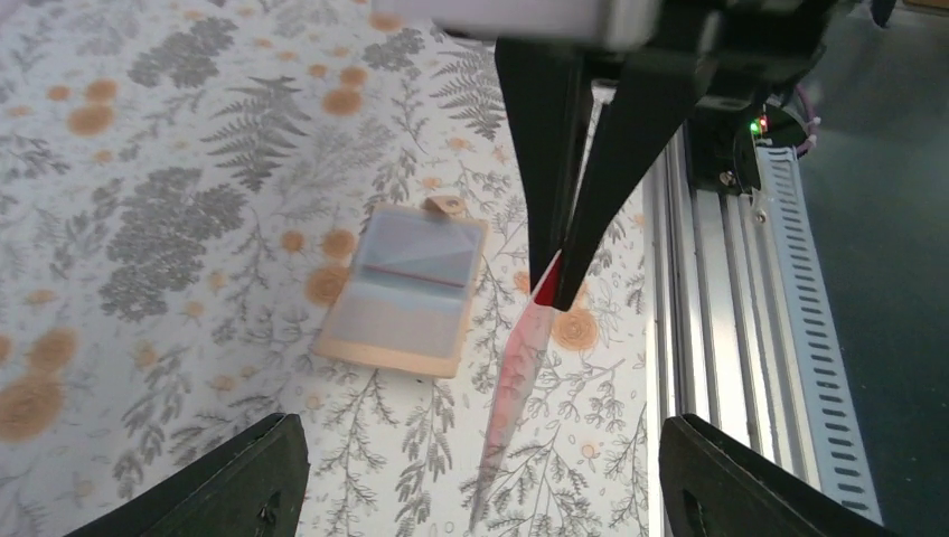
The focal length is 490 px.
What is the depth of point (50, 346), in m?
0.356
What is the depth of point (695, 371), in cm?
38.7
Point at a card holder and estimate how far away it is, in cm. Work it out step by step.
Location: (396, 318)
Edges: (350, 277), (470, 303)
Apparent size = √((470 - 350)² + (303 - 277)²) = 123 px
Real size ≈ 10.1 cm
Depth = focal length · real size / apparent size = 490 · 10.1 / 123 = 40.2 cm
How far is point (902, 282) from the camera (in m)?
0.441
